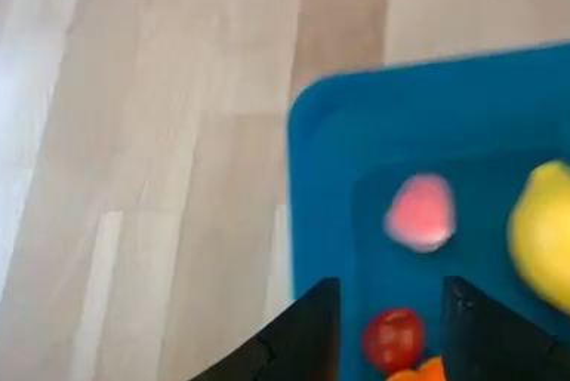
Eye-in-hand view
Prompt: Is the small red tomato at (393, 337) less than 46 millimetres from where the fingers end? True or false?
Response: false

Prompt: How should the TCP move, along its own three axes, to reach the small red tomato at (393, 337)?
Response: 6 millimetres right, 52 millimetres down, 62 millimetres forward

